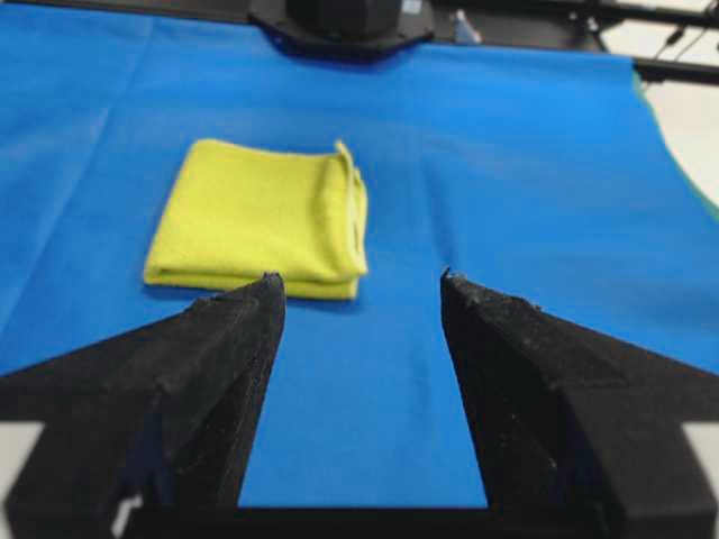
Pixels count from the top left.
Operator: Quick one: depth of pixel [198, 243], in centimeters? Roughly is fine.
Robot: 48 cm
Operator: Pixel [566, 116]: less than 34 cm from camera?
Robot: No
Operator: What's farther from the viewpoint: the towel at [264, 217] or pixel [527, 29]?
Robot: Pixel [527, 29]
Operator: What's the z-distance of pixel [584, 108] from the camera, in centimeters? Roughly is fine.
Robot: 72 cm
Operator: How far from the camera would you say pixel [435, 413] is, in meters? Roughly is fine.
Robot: 0.42 m
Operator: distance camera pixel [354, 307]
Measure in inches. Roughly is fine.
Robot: 19 in
